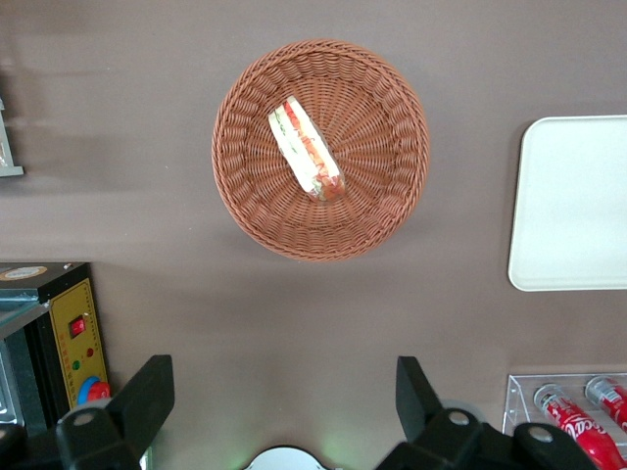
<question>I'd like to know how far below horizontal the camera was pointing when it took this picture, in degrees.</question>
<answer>Roughly 76 deg.</answer>
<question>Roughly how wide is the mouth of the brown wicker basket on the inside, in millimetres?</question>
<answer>Roughly 273 mm.</answer>
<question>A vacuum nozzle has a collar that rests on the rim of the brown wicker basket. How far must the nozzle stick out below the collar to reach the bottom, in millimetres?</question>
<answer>Roughly 45 mm.</answer>
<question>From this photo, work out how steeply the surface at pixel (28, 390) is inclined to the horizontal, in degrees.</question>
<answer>Roughly 3 deg.</answer>
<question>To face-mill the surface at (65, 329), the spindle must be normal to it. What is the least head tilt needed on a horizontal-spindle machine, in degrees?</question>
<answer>Roughly 1 deg.</answer>
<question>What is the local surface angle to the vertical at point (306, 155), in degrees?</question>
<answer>Roughly 49 deg.</answer>
